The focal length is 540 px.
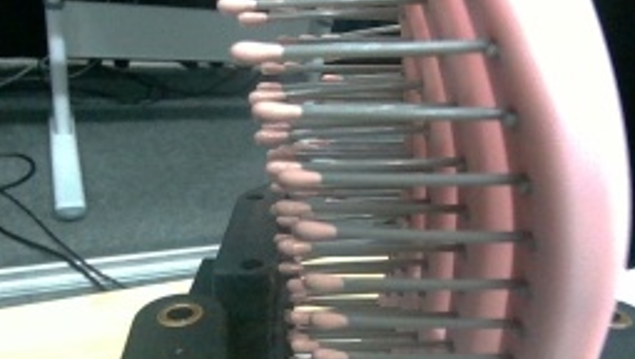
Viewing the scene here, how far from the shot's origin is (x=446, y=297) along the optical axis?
6.7 cm

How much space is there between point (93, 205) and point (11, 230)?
0.197m

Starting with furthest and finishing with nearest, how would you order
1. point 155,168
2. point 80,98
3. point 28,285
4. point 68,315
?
point 80,98, point 155,168, point 28,285, point 68,315

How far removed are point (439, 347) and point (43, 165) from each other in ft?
5.124

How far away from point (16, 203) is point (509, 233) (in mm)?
1452

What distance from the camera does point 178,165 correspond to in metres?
1.571

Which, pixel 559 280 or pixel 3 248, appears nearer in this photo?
pixel 559 280

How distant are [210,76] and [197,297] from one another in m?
2.116

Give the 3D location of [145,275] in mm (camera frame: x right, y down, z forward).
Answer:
(-384, 215, 1194)

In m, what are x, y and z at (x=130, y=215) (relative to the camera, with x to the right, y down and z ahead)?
(-0.470, 0.092, 1.353)

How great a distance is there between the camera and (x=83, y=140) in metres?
1.572

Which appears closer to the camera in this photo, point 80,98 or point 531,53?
point 531,53

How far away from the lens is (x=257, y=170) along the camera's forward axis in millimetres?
1637

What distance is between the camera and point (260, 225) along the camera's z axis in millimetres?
98

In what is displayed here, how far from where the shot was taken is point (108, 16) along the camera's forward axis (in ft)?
4.754

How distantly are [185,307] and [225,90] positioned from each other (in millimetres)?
2006

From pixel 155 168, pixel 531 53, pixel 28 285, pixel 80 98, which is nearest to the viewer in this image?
pixel 531 53

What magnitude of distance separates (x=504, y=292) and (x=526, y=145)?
0.059ft

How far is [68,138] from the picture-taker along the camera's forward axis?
1.498m

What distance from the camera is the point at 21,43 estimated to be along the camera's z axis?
167.1 centimetres

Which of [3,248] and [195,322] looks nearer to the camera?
[195,322]

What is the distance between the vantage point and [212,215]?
1423 mm

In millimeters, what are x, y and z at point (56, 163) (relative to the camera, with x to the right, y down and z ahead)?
(-683, -41, 1406)
